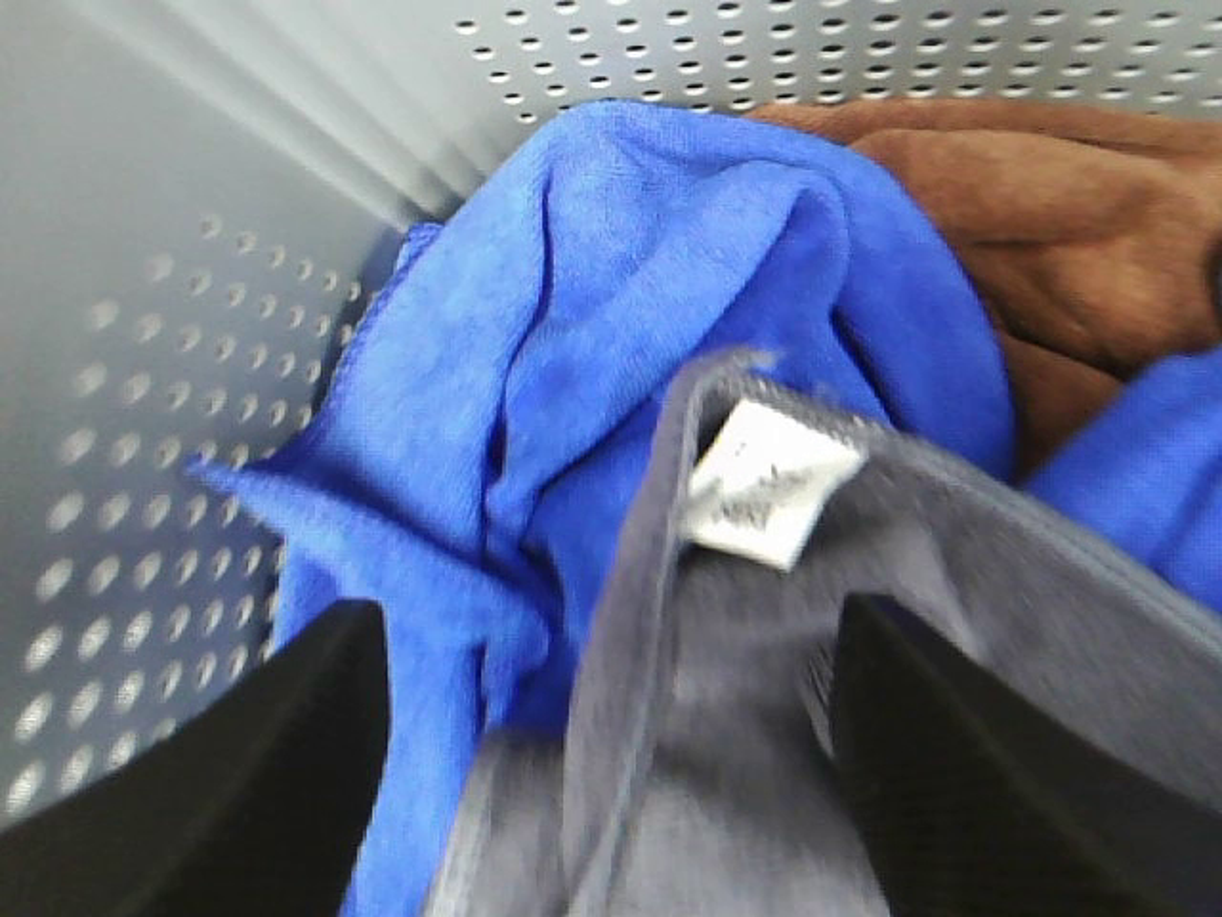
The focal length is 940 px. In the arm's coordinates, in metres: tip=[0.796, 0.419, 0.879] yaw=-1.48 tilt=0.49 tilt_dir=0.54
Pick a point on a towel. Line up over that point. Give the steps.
Towel: at (764, 688)
Going straight down, the gripper lands at: (651, 624)
Error right in the image ≈ 0.018 m
Error up in the image ≈ -0.012 m
Image right, in the arm's axes = (cos(yaw), sin(yaw)) = (cos(-1.48), sin(-1.48)) = (0.091, -0.996)
Image up, in the arm's axes = (-sin(yaw), cos(yaw)) = (0.996, 0.091)
Move = error right × image right + error up × image up = 0.018 × (0.091, -0.996) + (-0.012) × (0.996, 0.091) = (-0.010, -0.019) m
New position = tip + move = (0.796, 0.419) + (-0.010, -0.019) = (0.786, 0.400) m
Distance to move = √((-0.010)² + (-0.019)²) = 0.021 m
Already lined up (within 0.02 m)? 0.021 ≥ 0.02, so no
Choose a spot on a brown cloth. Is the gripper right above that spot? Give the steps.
Brown cloth: at (1032, 213)
Going straight down, the gripper lands at: (651, 624)
Error right in the image ≈ 0.074 m
Error up in the image ≈ 0.085 m
Image right, in the arm's axes = (cos(yaw), sin(yaw)) = (cos(-1.48), sin(-1.48)) = (0.091, -0.996)
Image up, in the arm's axes = (-sin(yaw), cos(yaw)) = (0.996, 0.091)
Move = error right × image right + error up × image up = 0.074 × (0.091, -0.996) + 0.085 × (0.996, 0.091) = (0.091, -0.066) m
New position = tip + move = (0.796, 0.419) + (0.091, -0.066) = (0.887, 0.353) m
Distance to move = √(0.091² + (-0.066)²) = 0.112 m
Lined up (within 0.02 m)? 0.112 ≥ 0.02, so no
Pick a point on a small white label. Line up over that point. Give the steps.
Small white label: at (764, 490)
Going straight down, the gripper lands at: (651, 624)
Error right in the image ≈ 0.018 m
Error up in the image ≈ 0.022 m
Image right, in the arm's axes = (cos(yaw), sin(yaw)) = (cos(-1.48), sin(-1.48)) = (0.091, -0.996)
Image up, in the arm's axes = (-sin(yaw), cos(yaw)) = (0.996, 0.091)
Move = error right × image right + error up × image up = 0.018 × (0.091, -0.996) + 0.022 × (0.996, 0.091) = (0.024, -0.016) m
New position = tip + move = (0.796, 0.419) + (0.024, -0.016) = (0.820, 0.403) m
Distance to move = √(0.024² + (-0.016)²) = 0.029 m
Already lined up (within 0.02 m)? 0.029 ≥ 0.02, so no
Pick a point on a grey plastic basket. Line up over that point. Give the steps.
Grey plastic basket: at (172, 289)
Going straight down, the gripper lands at: (651, 624)
Error right in the image ≈ -0.081 m
Error up in the image ≈ 0.056 m
Image right, in the arm's axes = (cos(yaw), sin(yaw)) = (cos(-1.48), sin(-1.48)) = (0.091, -0.996)
Image up, in the arm's axes = (-sin(yaw), cos(yaw)) = (0.996, 0.091)
Move = error right × image right + error up × image up = -0.081 × (0.091, -0.996) + 0.056 × (0.996, 0.091) = (0.048, 0.086) m
New position = tip + move = (0.796, 0.419) + (0.048, 0.086) = (0.844, 0.505) m
Distance to move = √(0.048² + 0.086²) = 0.098 m
Already lined up (within 0.02 m)? 0.098 ≥ 0.02, so no
